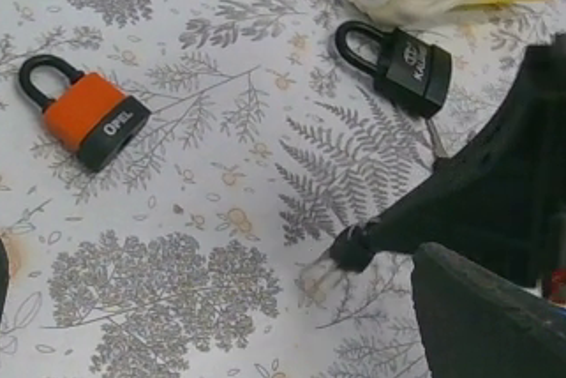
If the arms must not cross, with one working from the image's left and the other from its right, which object goes to the left arm, the orange OPEL padlock @ (96, 120) or the black padlock @ (409, 73)? Answer: The orange OPEL padlock
If the orange OPEL padlock @ (96, 120) and the black padlock @ (409, 73) swapped places, which one would move leftward in the picture, the orange OPEL padlock @ (96, 120) or the black padlock @ (409, 73)? Answer: The black padlock
